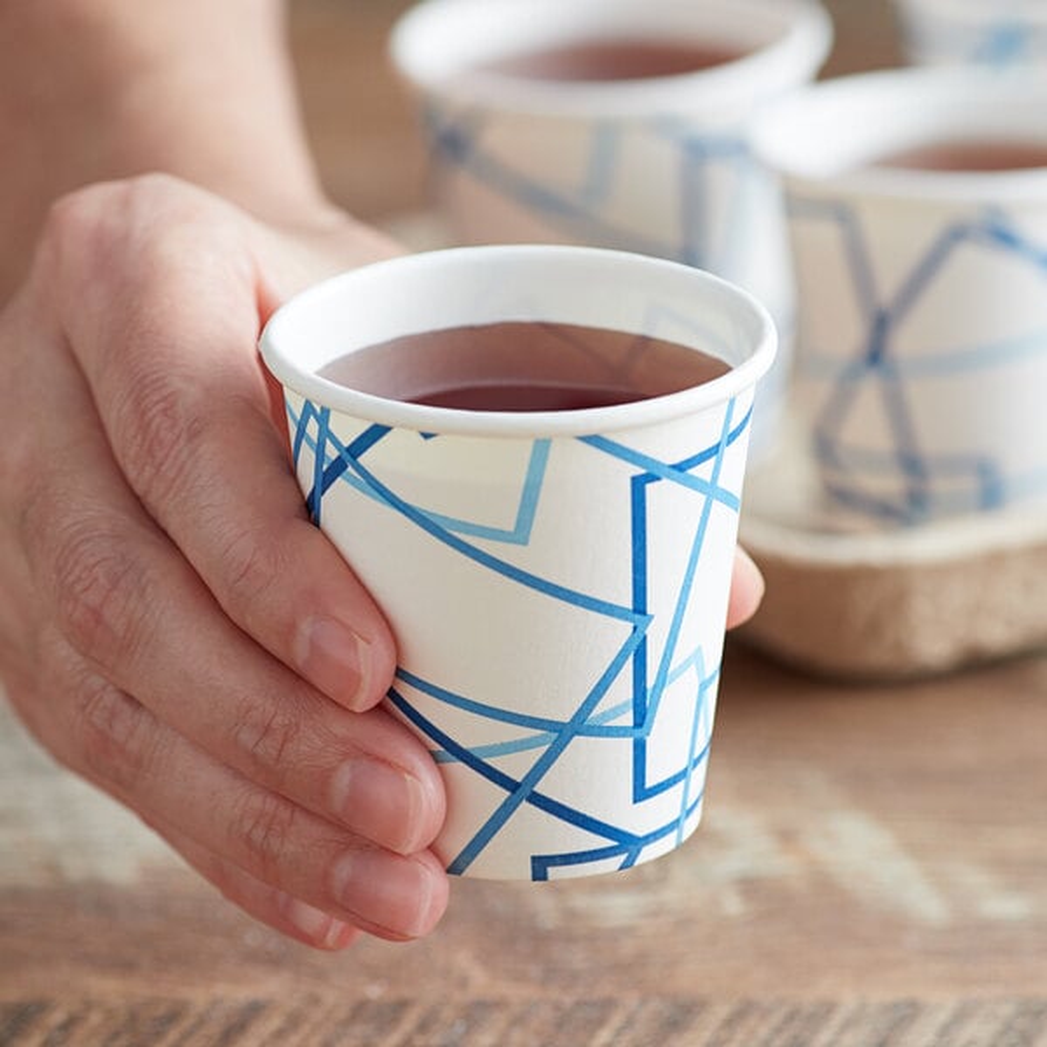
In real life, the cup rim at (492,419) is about 6 cm long.
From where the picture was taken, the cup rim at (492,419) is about 36 cm away.
